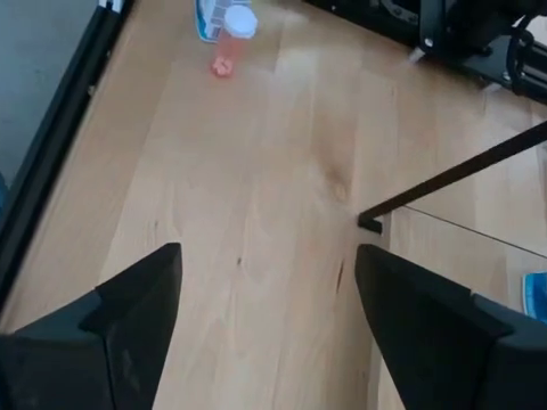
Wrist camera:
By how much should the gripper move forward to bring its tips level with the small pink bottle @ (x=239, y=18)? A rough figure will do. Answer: 9 in forward.
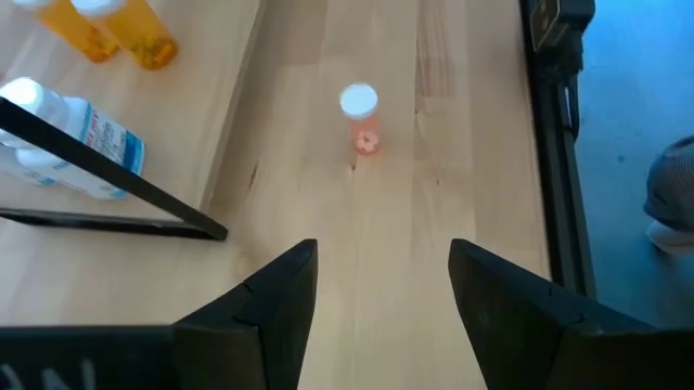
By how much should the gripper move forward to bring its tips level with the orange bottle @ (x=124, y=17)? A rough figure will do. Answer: 8 in forward.
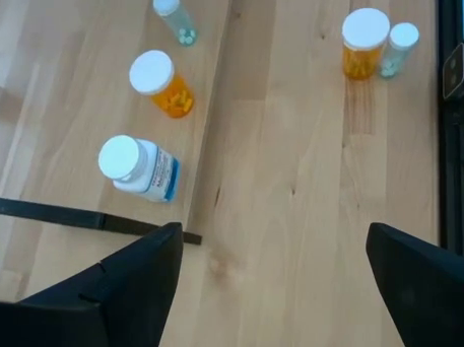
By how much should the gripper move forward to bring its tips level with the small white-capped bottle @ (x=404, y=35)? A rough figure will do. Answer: 10 in forward.
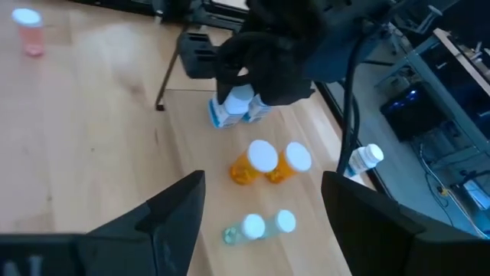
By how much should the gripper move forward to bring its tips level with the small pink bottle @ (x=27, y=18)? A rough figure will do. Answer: 10 in forward.
